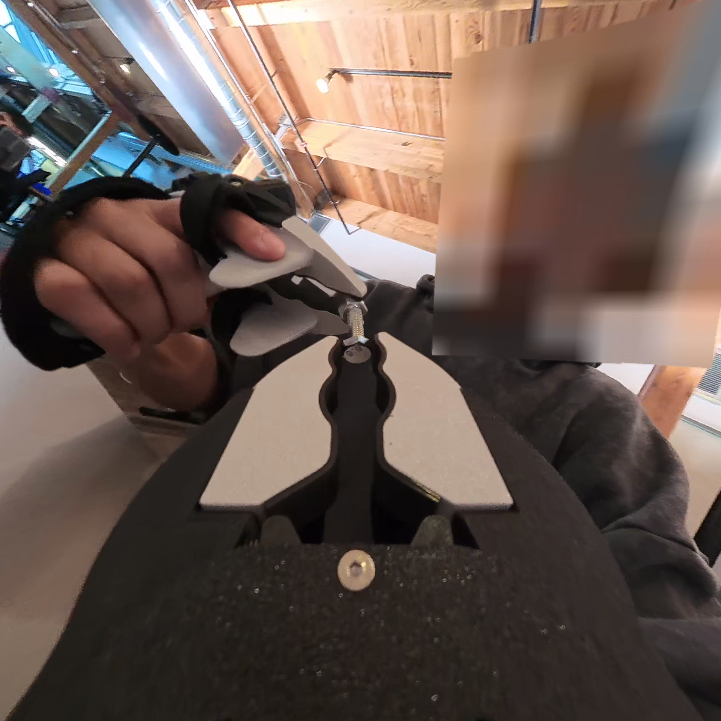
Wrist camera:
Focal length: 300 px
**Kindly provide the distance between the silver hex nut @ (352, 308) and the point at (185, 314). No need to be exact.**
9 centimetres

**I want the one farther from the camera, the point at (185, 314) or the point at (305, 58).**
the point at (305, 58)

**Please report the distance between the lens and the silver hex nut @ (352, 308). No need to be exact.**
15 centimetres

